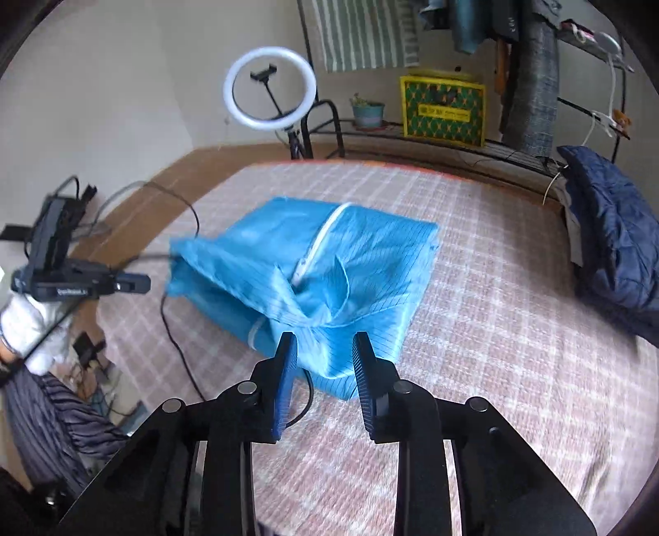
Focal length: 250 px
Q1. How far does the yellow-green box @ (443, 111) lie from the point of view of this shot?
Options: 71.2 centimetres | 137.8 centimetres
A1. 71.2 centimetres

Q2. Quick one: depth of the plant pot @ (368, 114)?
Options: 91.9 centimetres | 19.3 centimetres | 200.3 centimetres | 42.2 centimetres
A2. 91.9 centimetres

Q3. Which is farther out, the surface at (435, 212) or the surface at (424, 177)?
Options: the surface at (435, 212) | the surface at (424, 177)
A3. the surface at (424, 177)

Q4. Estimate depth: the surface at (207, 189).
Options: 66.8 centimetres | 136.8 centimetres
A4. 136.8 centimetres

